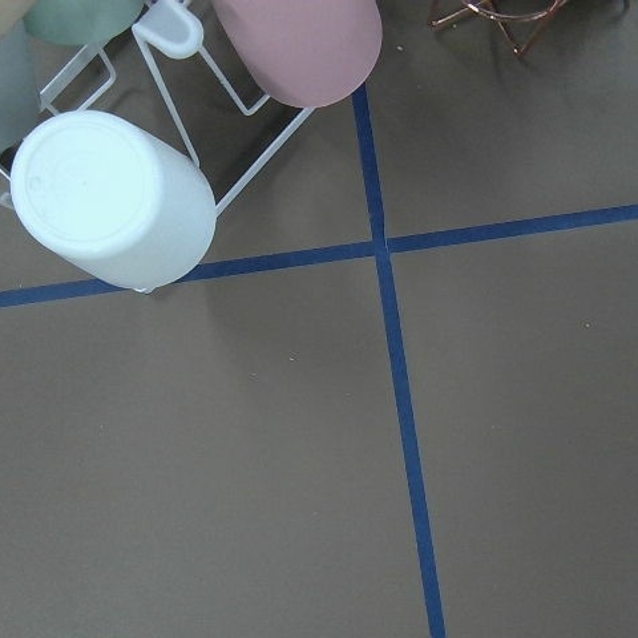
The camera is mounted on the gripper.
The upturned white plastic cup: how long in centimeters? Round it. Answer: 9
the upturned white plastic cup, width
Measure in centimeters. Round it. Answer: 6
